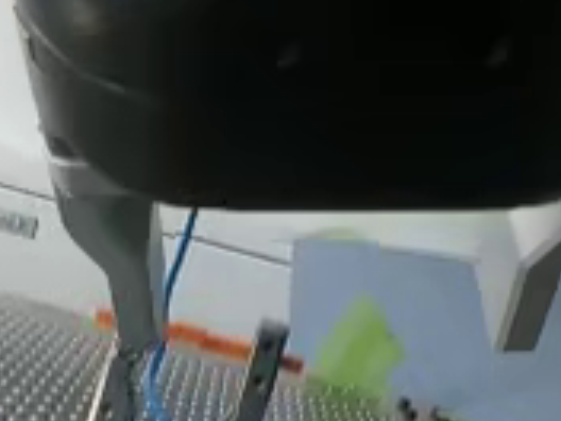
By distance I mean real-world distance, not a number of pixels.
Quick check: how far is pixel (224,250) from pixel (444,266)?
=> 0.3 m.
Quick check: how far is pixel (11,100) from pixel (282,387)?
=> 0.8 m.
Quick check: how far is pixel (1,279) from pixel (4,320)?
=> 0.6 m.
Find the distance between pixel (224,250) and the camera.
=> 1.3 m.
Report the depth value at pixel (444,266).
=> 1.2 m.
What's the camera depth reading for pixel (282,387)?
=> 0.8 m.
